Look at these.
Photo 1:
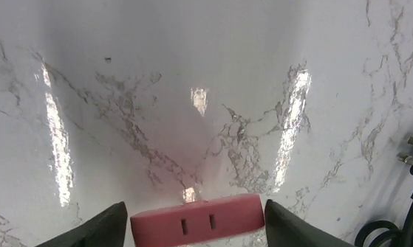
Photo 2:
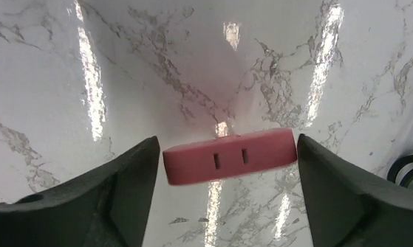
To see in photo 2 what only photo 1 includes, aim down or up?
up
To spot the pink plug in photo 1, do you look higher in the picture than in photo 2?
no
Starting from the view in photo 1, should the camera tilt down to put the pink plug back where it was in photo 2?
yes
